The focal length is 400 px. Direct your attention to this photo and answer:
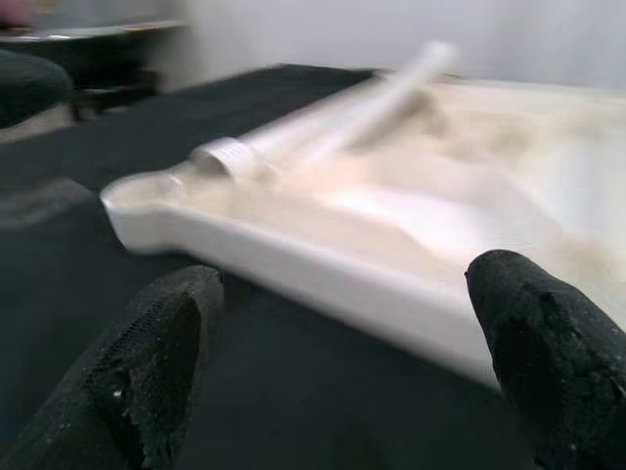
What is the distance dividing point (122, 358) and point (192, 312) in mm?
18

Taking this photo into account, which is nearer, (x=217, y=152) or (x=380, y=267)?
(x=380, y=267)

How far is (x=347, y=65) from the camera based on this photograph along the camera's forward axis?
835mm

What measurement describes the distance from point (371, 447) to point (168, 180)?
222mm

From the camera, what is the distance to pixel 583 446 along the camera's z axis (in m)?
0.060

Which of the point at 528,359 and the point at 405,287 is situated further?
the point at 405,287

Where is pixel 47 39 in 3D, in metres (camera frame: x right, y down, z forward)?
(-0.542, -0.391, 0.815)

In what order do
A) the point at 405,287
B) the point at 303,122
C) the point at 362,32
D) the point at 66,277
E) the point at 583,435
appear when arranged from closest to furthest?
1. the point at 583,435
2. the point at 405,287
3. the point at 66,277
4. the point at 303,122
5. the point at 362,32

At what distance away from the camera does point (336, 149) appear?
13.93 inches

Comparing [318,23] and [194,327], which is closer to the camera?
[194,327]

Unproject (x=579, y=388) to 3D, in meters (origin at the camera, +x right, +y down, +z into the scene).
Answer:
(0.041, 0.024, 0.061)

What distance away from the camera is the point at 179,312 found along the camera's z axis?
75mm

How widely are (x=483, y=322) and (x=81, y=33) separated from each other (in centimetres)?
99.4

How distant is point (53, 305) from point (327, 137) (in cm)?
25.1

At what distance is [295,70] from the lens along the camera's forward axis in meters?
0.816

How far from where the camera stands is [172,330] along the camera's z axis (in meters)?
0.072

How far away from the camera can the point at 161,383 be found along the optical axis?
0.069 m

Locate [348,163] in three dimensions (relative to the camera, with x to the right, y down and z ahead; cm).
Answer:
(3.0, -5.7, 33.2)

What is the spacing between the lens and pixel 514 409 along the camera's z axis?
7.8cm

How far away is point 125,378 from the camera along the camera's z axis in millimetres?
61

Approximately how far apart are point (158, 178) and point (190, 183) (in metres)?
0.022

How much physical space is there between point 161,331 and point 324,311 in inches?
5.66

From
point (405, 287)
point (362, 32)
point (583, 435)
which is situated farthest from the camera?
point (362, 32)
